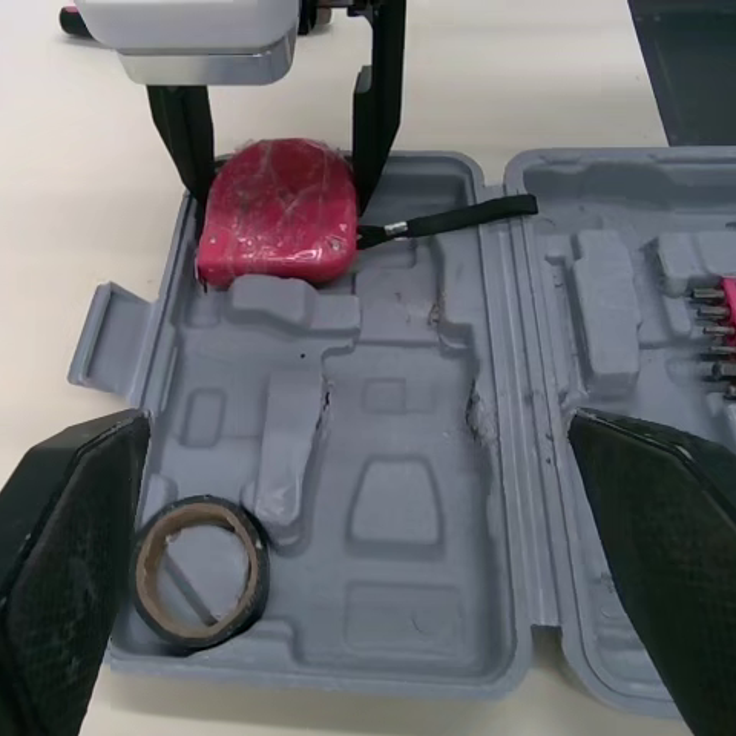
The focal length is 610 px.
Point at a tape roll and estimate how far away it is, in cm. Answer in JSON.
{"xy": [200, 519], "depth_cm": 18.0}
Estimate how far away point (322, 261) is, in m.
0.22
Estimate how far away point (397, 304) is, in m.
0.22
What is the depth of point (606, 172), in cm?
23.1
